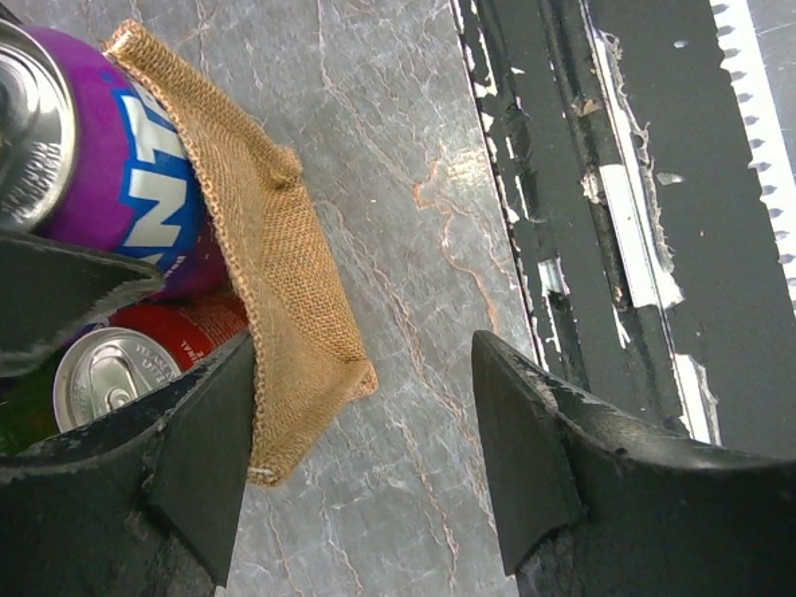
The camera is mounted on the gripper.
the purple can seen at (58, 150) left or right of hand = Left
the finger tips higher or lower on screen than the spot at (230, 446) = Higher
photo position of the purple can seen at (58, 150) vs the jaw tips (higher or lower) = Higher
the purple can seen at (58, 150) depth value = 0.10m
